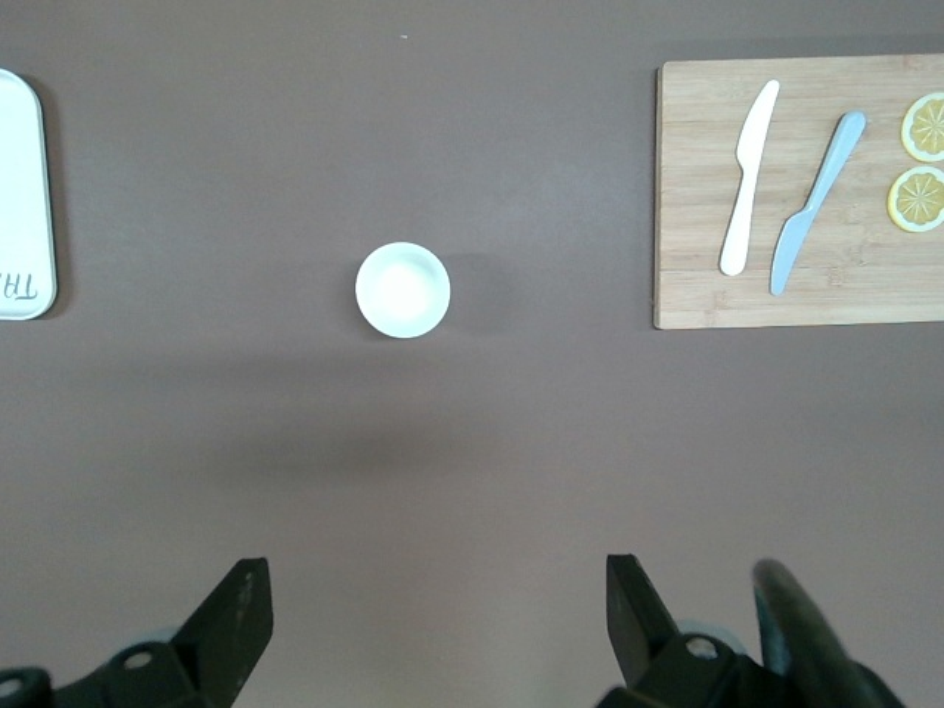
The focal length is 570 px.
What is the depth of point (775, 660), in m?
0.10
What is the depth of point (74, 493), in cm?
56.5
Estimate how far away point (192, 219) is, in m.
0.53
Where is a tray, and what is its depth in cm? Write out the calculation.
Location: (25, 192)
Edges: (29, 84), (29, 319)
Apparent size = 319 − 84 = 235 px
Real size ≈ 21.0 cm
Depth = focal length × real size / apparent size = 570 × 21.0 / 235 = 50.9 cm
